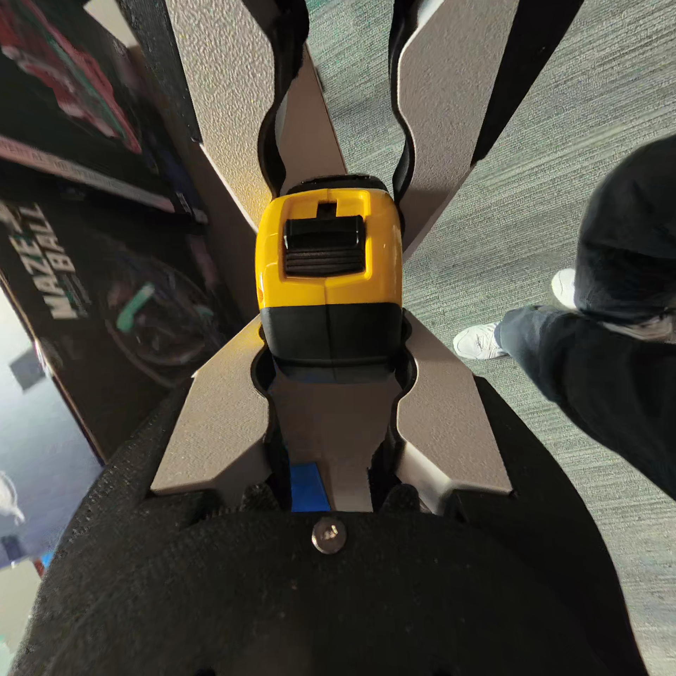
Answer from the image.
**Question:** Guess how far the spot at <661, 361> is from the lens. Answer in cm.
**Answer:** Around 34.9 centimeters.

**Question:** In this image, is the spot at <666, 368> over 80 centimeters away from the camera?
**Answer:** No.

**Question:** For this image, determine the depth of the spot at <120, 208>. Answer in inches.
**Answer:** Around 7.4 inches.

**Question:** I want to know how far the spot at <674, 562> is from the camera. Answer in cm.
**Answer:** Around 94.0 centimeters.

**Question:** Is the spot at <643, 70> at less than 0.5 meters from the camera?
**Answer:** No.

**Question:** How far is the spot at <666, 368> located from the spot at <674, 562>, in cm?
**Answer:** Around 117.7 centimeters.

